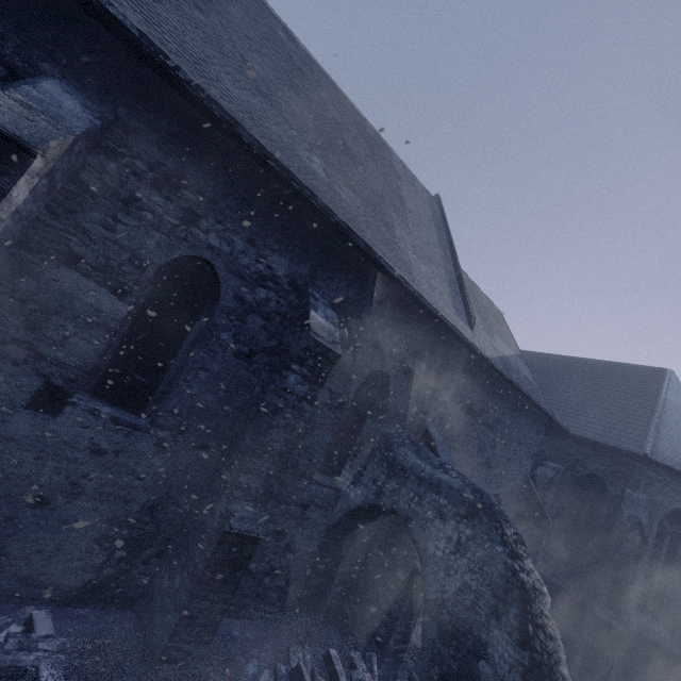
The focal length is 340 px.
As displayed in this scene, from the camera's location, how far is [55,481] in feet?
15.2

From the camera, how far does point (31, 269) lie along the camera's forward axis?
14.2ft

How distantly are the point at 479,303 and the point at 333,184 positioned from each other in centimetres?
876

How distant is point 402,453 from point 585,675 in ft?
31.7

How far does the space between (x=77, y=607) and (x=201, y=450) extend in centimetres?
260

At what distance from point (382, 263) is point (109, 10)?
5.08 meters

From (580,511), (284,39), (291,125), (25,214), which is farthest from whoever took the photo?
(580,511)

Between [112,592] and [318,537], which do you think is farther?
[318,537]

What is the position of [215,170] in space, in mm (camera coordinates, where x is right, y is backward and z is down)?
(-1975, -5379, -2681)

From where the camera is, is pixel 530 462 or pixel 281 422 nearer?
pixel 281 422

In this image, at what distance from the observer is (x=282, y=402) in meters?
5.17

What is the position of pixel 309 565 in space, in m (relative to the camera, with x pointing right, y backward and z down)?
(-0.64, -6.98, 4.61)

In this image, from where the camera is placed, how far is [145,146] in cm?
485

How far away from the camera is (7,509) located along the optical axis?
14.4 ft

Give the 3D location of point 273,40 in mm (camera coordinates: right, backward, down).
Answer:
(-1677, -8586, -7553)

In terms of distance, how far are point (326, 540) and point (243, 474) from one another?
131 inches

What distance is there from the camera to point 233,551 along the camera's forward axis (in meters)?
4.64

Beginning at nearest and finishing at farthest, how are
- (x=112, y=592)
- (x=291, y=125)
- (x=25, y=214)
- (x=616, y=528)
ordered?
(x=25, y=214), (x=112, y=592), (x=291, y=125), (x=616, y=528)

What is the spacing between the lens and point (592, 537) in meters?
12.1

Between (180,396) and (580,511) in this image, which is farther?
(580,511)

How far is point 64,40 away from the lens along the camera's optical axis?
430 cm

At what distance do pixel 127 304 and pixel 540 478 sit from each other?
14.6 metres

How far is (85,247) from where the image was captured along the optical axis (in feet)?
15.1
